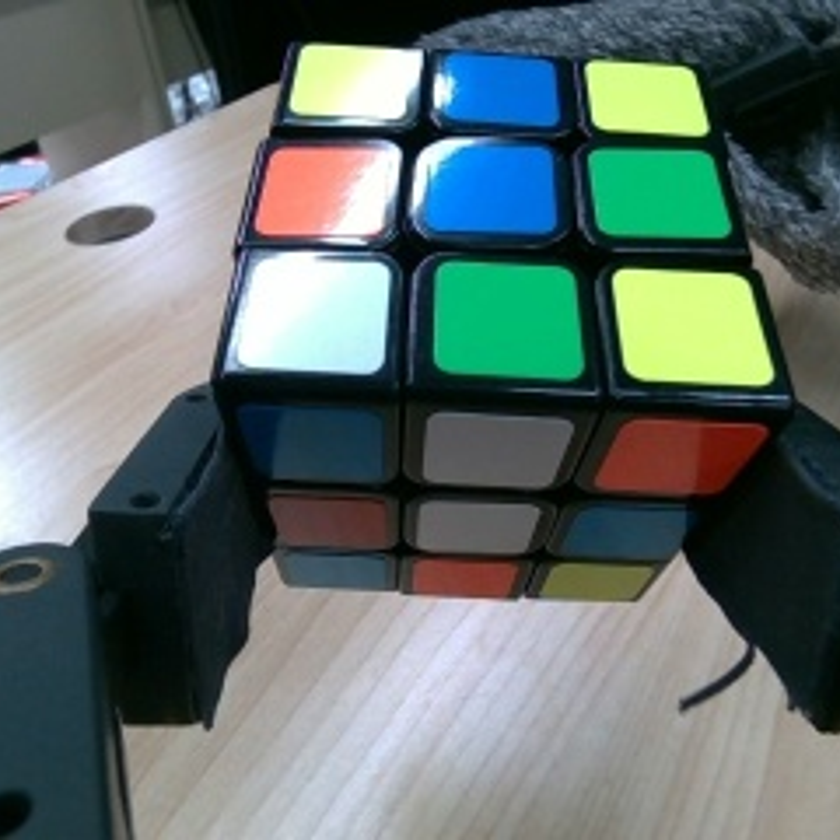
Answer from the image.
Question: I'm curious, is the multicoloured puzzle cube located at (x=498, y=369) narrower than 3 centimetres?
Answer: no

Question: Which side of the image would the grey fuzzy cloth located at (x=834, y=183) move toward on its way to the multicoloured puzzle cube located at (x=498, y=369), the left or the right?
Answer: left

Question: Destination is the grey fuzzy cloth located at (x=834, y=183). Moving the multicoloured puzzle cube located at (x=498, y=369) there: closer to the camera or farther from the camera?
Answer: farther

